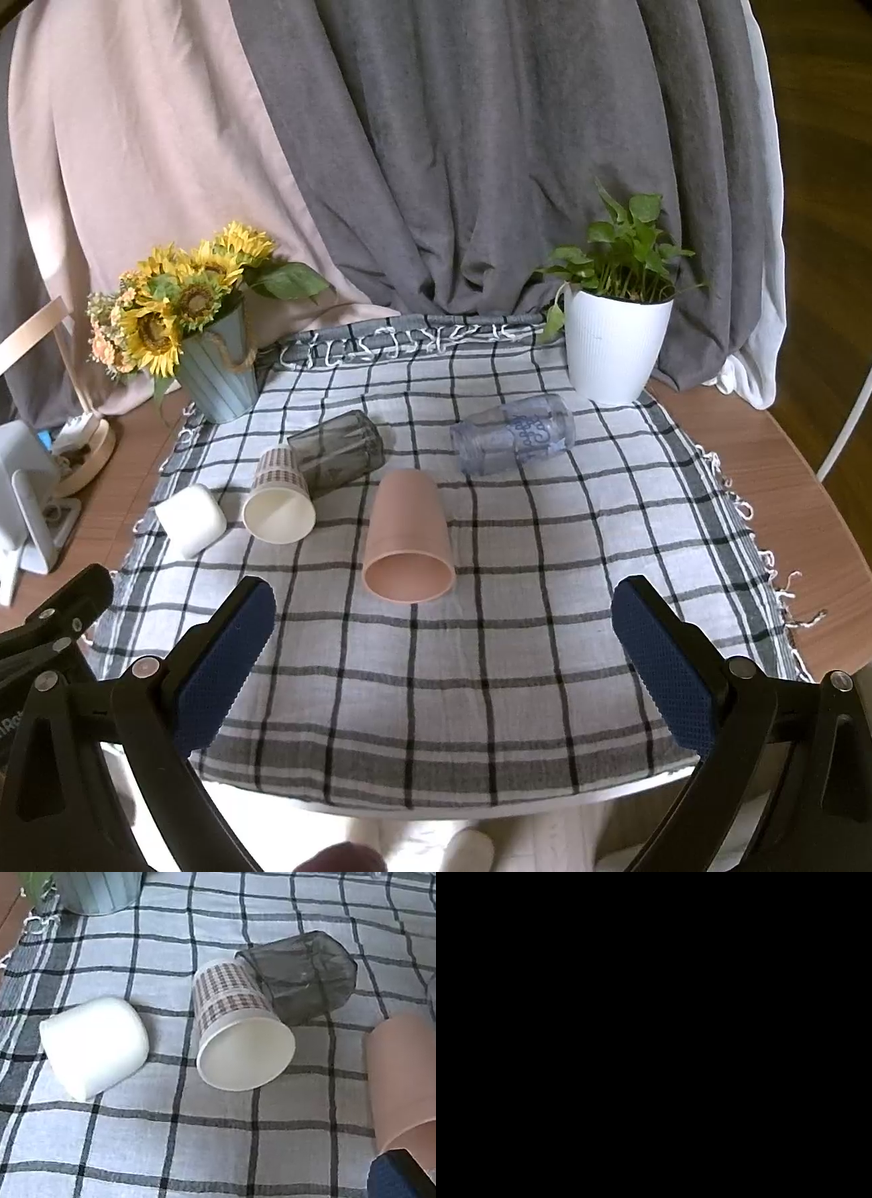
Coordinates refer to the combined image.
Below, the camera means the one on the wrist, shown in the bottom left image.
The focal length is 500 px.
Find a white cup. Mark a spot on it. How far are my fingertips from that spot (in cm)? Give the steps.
Where the fingertips would meet: at (162, 1142), depth ≈ 13.1 cm
White cup: at (95, 1046), depth ≈ 36.1 cm
Forward = object depth − fingertip depth = 36.1 − 13.1 = 23.0 cm
Right of the fingertips ≈ -4.9 cm
Down from the fingertips ≈ -1.0 cm
Straight-line distance = √(forward² + right² + down²) = √(23.0² + (-4.9)² + (-1.0)²) = 23.5 cm
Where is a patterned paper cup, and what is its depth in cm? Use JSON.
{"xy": [238, 1025], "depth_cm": 35.0}
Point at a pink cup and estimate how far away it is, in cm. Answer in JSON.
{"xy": [416, 1099], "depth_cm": 29.6}
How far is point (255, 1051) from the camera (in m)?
0.368
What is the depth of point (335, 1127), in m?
0.361
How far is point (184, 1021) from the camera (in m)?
0.442
